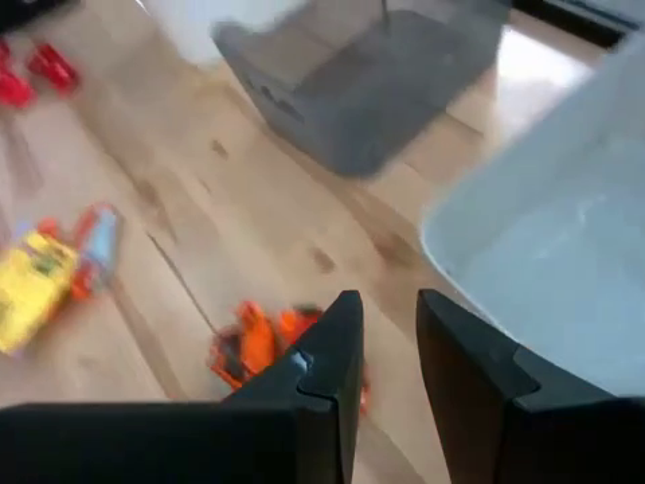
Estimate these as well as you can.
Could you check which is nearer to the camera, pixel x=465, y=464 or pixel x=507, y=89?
pixel x=465, y=464
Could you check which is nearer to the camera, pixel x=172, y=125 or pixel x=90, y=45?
pixel x=172, y=125
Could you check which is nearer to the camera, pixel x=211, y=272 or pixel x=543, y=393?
pixel x=543, y=393
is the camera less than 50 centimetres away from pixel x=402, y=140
yep
